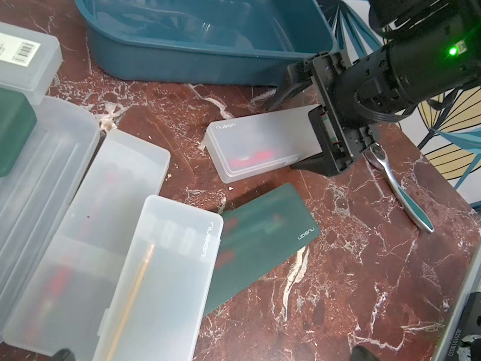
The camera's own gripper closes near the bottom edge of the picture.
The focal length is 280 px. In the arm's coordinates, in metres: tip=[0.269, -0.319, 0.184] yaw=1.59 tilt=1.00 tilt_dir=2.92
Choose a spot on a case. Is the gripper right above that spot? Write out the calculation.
Case: pixel (257, 144)
Spot straight below the gripper: (151, 358)
Gap right in the picture ≈ 0.113 m
Gap up in the picture ≈ 0.222 m
Picture right, in the arm's axes = (cos(yaw), sin(yaw)) = (cos(1.59), sin(1.59)) = (-0.019, 1.000)
Picture up, in the arm's axes = (-sin(yaw), cos(yaw)) = (-1.000, -0.019)
Move = gap right · picture right + gap up · picture up = 0.113 · (-0.019, 1.000) + 0.222 · (-1.000, -0.019) = (-0.224, 0.109) m
Target = tip + move = (0.269, -0.319) + (-0.224, 0.109) = (0.045, -0.210) m
Distance to move = √((-0.224)² + 0.109²) = 0.249 m
Lined up (within 0.02 m)? 0.249 ≥ 0.02, so no
